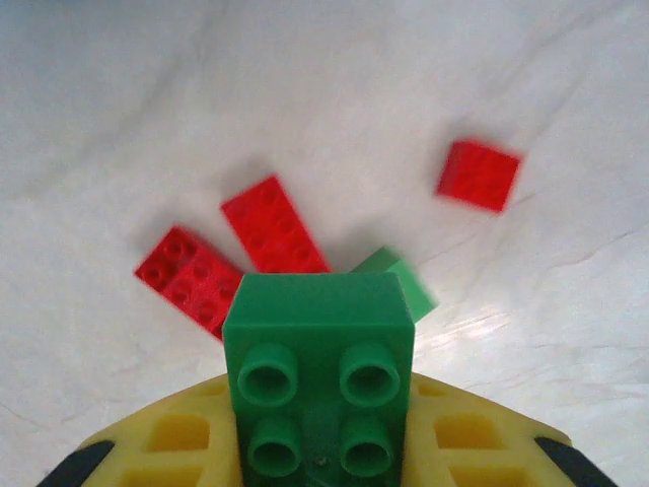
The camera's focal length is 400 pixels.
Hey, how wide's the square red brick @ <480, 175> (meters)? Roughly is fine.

0.04 m

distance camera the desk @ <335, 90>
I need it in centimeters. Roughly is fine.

20 cm

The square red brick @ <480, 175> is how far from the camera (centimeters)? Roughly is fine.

20 cm

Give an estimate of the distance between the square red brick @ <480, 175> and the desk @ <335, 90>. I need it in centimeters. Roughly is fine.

8 cm

